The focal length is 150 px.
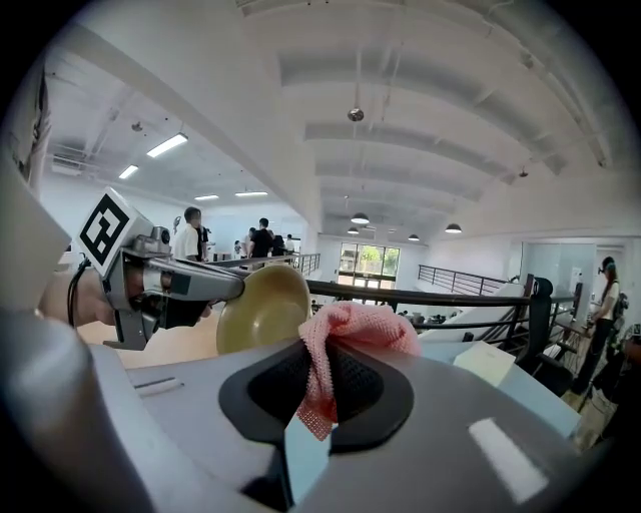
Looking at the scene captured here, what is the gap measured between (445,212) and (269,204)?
709.9 cm

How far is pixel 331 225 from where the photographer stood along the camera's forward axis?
6796 millimetres

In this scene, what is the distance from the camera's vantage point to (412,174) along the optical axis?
3.719m

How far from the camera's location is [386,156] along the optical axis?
127.94 inches

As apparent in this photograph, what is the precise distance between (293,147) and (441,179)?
4.288 m

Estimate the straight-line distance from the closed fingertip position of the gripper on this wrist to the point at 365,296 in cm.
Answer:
88.8

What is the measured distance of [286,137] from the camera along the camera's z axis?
2.196 metres

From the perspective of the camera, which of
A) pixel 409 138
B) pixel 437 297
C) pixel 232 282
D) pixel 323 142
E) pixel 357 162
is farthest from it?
pixel 357 162

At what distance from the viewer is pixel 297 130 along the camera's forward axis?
2.526 meters

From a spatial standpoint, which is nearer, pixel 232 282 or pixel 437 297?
pixel 232 282

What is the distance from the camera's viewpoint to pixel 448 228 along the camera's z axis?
3.719 m

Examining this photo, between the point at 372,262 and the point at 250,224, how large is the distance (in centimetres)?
560.6

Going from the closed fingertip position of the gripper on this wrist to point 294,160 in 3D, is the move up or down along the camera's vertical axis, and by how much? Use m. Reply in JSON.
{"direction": "up", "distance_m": 2.122}

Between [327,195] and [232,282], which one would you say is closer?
[232,282]

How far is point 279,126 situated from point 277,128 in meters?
0.095

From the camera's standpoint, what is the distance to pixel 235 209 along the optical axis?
593.0cm

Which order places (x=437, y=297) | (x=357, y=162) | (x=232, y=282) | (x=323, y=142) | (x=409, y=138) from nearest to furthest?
1. (x=232, y=282)
2. (x=437, y=297)
3. (x=409, y=138)
4. (x=323, y=142)
5. (x=357, y=162)

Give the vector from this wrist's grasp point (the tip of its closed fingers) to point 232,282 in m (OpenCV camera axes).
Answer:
(-0.086, -0.030, 0.044)

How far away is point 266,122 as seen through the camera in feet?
5.076

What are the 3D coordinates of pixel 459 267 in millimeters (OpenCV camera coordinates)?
(5276, 228, 4490)

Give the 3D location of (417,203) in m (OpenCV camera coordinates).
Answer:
(3.741, -2.169, 4.976)

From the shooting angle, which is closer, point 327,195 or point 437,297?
point 437,297

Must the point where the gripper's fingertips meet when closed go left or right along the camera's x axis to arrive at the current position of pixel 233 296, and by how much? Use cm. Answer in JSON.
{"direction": "left", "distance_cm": 8.5}

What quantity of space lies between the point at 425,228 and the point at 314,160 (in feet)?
18.857

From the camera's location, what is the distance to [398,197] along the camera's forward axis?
5.072 metres

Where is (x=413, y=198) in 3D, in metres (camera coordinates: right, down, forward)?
(3.567, -2.345, 4.955)

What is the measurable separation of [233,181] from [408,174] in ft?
20.842
